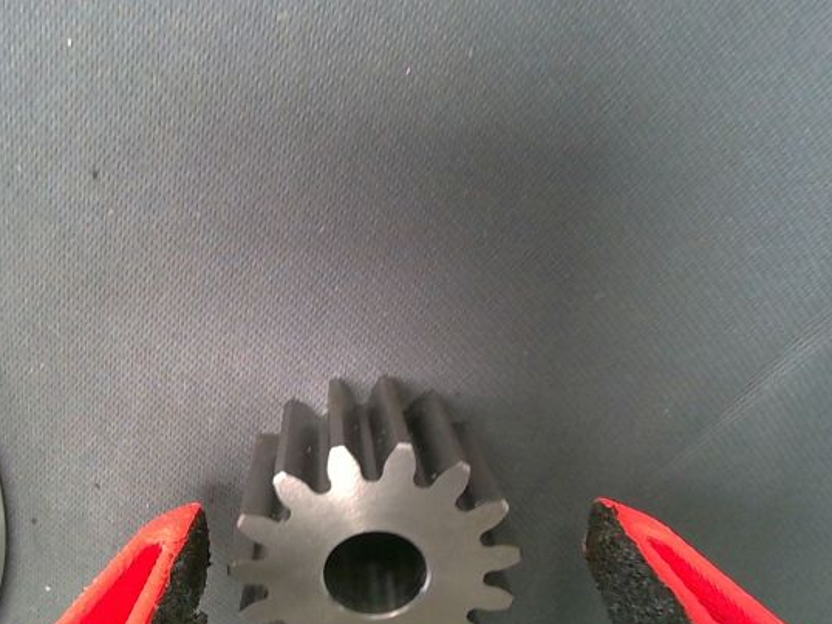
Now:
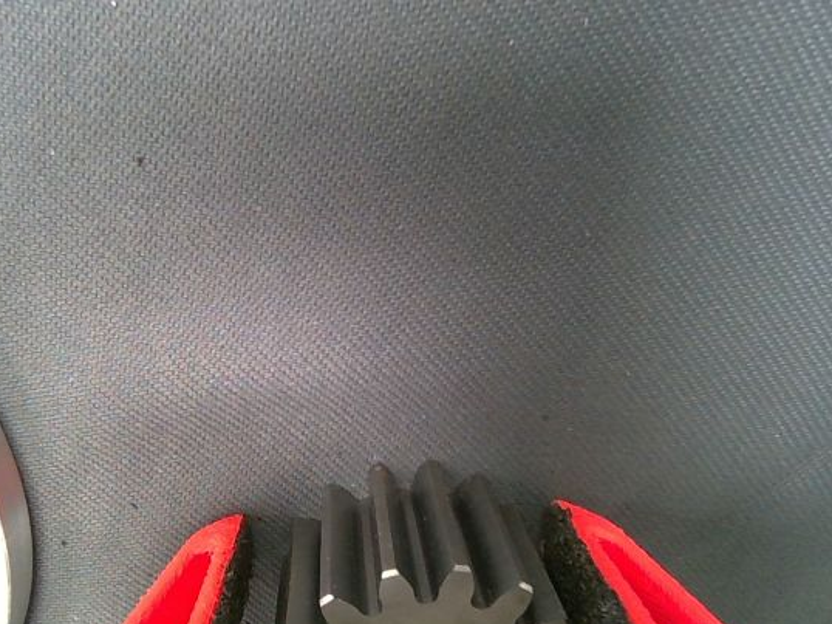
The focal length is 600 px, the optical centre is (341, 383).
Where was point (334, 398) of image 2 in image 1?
[273, 382]
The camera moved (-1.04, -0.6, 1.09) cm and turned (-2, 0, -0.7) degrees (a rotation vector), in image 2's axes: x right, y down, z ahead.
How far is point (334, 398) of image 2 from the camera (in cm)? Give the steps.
In image 1: (273, 382)
Lens distortion: small
Corrected for the turn = (273, 382) rotated by (2, 0, 0.7) degrees = (273, 360)
Shift in x = 273 - 334 = -61 px
Pixels from centre = 273 - 341 = -68 px
Depth = (focal length · move right - pixels from centre · move ahead) / shift = (600 · (-1.04) - (-68) · 1.09) / (-61) = (-624 - (-74.12)) / (-61) = -549.88 / (-61) = 9.0 cm
